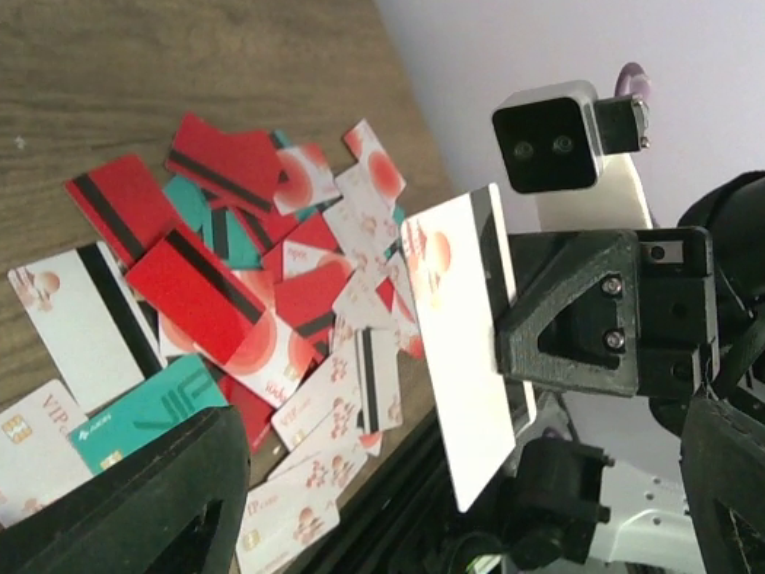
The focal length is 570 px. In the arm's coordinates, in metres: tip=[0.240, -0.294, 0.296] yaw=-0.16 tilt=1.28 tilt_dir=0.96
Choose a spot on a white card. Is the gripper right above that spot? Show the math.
White card: at (37, 465)
Where the gripper would land: left of the image
Gap right in the image ≈ 0.042 m
Gap up in the image ≈ 0.038 m
Image right, in the arm's axes = (cos(yaw), sin(yaw)) = (cos(-0.16), sin(-0.16)) = (0.987, -0.159)
Image up, in the arm's axes = (-sin(yaw), cos(yaw)) = (0.159, 0.987)
Move = gap right × image right + gap up × image up = 0.042 × (0.987, -0.159) + 0.038 × (0.159, 0.987) = (0.047, 0.031) m
Target = tip + move = (0.240, -0.294) + (0.047, 0.031) = (0.287, -0.263) m
Length of the move = √(0.047² + 0.031²) = 0.056 m
Lined up (within 0.02 m)? 0.056 ≥ 0.02, so no
